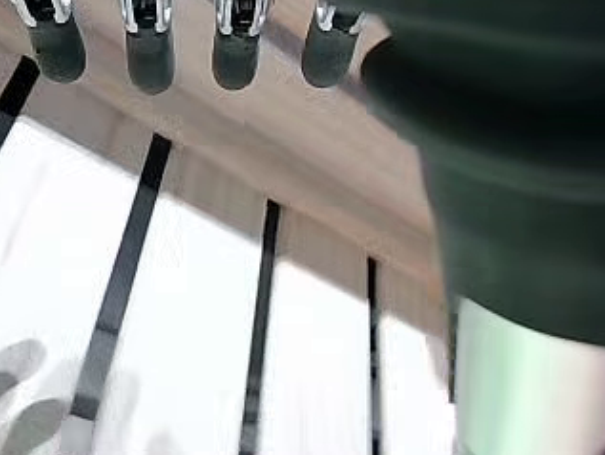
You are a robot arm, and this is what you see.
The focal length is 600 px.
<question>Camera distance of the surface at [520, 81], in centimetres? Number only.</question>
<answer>5.4</answer>
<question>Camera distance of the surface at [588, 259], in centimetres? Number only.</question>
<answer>5.9</answer>
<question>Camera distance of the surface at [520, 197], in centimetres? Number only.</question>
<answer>5.9</answer>
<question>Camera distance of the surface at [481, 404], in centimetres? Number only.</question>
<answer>7.6</answer>
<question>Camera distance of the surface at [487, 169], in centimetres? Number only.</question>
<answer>5.8</answer>
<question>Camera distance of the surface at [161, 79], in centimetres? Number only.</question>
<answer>17.3</answer>
